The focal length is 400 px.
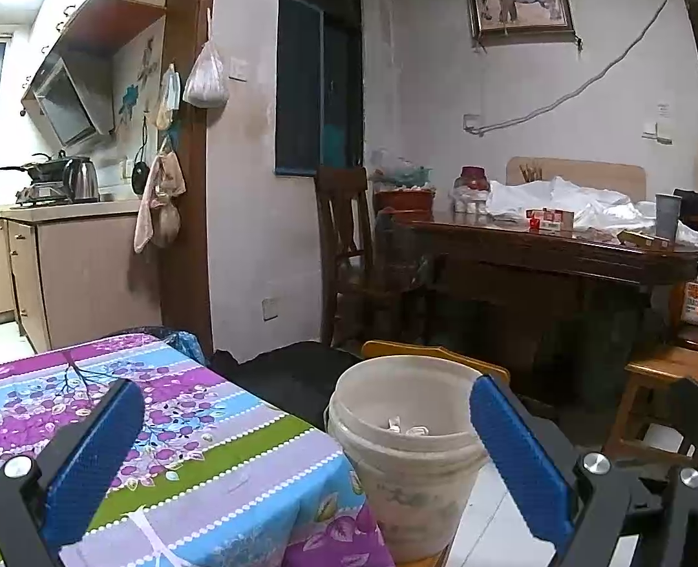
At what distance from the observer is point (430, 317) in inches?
79.18

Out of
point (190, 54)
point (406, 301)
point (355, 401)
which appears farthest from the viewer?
point (406, 301)

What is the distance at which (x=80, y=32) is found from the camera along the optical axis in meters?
1.280

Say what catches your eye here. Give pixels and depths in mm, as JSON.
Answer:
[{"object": "table", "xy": [189, 465], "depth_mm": 385}]

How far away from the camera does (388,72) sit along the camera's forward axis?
7.195ft

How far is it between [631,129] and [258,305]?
2.015m

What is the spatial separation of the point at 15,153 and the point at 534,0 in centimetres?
376.7

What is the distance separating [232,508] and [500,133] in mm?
2128

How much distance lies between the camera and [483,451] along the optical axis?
0.458 m

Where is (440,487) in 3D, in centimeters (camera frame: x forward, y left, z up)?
(44.5, -12.1, -25.7)

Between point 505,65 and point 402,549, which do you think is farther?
point 505,65

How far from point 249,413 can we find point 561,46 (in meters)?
2.218

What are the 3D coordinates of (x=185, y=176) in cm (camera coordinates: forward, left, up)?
(128.7, 57.9, 38.2)

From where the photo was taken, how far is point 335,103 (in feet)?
6.714

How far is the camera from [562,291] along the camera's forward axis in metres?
0.933

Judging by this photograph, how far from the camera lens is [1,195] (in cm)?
215.7

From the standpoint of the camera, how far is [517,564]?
717 mm

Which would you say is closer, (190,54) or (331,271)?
(190,54)
